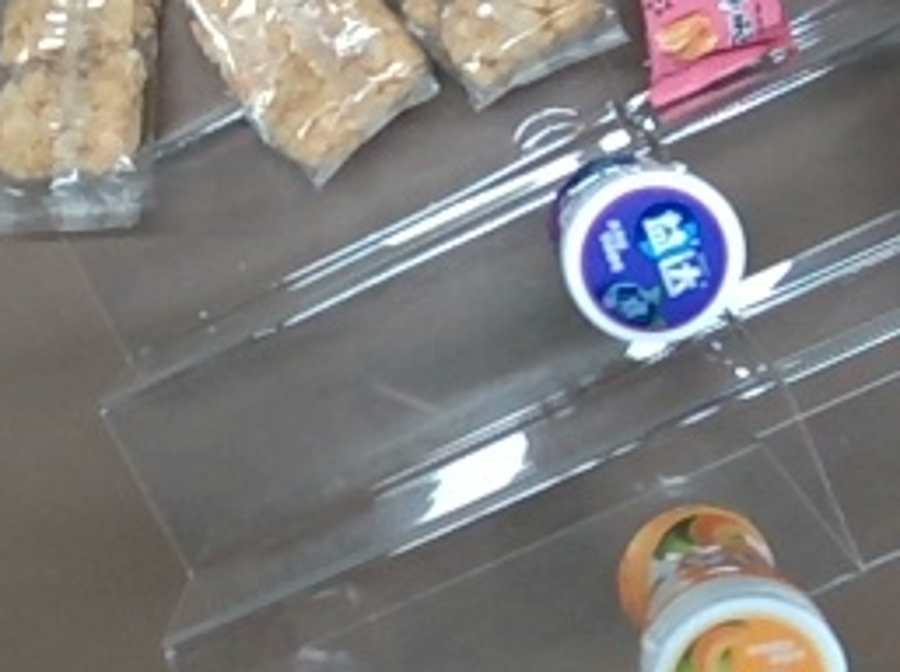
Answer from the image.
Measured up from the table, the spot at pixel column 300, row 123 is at 45 millimeters.
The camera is 584 millimeters above the table.
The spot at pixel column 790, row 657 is 228 millimeters above the table.
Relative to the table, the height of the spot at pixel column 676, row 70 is 58 millimeters.
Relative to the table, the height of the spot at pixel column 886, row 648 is 0 millimeters.
